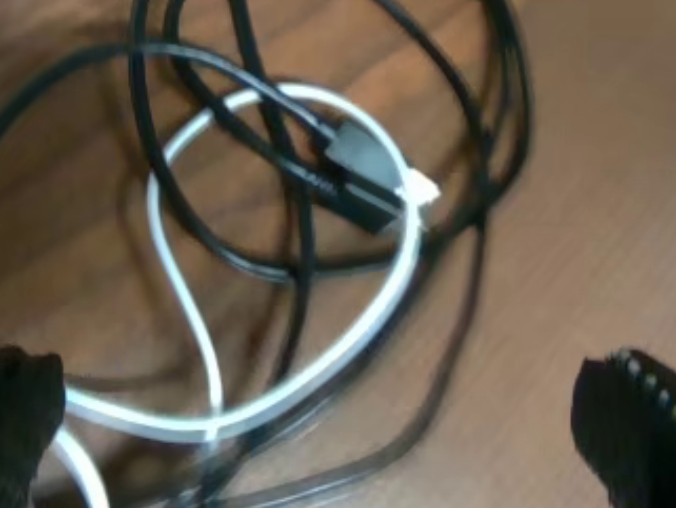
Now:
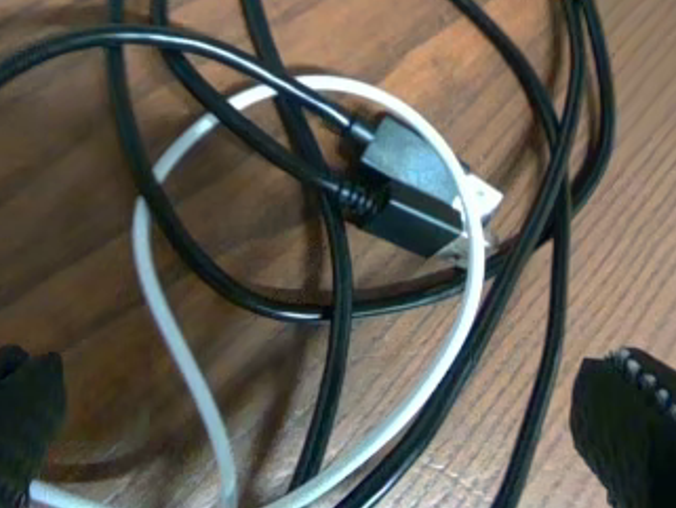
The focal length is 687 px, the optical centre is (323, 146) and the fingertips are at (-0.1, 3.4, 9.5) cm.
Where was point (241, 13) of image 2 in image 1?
[234, 32]
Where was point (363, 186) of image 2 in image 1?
[325, 175]
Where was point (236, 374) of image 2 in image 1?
[223, 314]
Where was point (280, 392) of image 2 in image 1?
[255, 330]
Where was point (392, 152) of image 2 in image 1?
[350, 149]
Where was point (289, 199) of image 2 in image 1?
[268, 181]
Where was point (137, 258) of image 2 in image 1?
[150, 222]
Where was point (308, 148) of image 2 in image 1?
[284, 142]
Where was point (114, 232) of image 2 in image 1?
[131, 201]
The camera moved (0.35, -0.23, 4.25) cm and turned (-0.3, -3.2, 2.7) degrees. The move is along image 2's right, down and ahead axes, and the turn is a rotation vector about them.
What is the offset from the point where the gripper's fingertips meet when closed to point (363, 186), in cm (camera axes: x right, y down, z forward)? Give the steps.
In image 1: (325, 175)
Lens distortion: small
With the camera's turn undone = (325, 175) rotated by (0.3, 3.2, -2.7) degrees = (365, 170)
Shift in y = 170 − 186 = -16 px
Pixels from centre = 170 − 146 = 24 px
Depth = (focal length × move down − pixels from centre × move ahead) / shift = (687 × (-0.23) − 24 × 4.25) / (-16) = (-158.01 − 102) / (-16) = -260.01 / (-16) = 16.3 cm
Right of the camera = (x − centre x) × depth / focal length = (363 − 323) × 16.3 / 687 = 0.9 cm
Down from the camera = (y − centre y) × depth / focal length = (186 − 146) × 16.3 / 687 = 0.9 cm
Offset = (right, down, depth) − fingertips = (0.9, 0.9, 16.3) − (-0.1, 3.4, 9.5) = (1.0, -2.5, 6.8) cm
Would the fingertips close on that exact spot? no
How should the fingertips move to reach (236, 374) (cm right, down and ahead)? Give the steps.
In image 1: (223, 314)
Lens distortion: small
With the camera's turn undone = (223, 314) rotated by (0.3, 3.2, -2.7) degrees = (270, 313)
Shift in y = 313 − 374 = -61 px
Pixels from centre = 313 − 146 = 167 px
Depth = (focal length × move down − pixels from centre × move ahead) / shift = (687 × (-0.23) − 167 × 4.25) / (-61) = (-158.01 − 709.75) / (-61) = -867.76 / (-61) = 14.2 cm
Right of the camera = (x − centre x) × depth / focal length = (236 − 323) × 14.2 / 687 = -1.8 cm
Down from the camera = (y − centre y) × depth / focal length = (374 − 146) × 14.2 / 687 = 4.7 cm
Offset = (right, down, depth) − fingertips = (-1.8, 4.7, 14.2) − (-0.1, 3.4, 9.5) = (-1.7, 1.3, 4.7) cm
Would the fingertips close on that exact spot? no
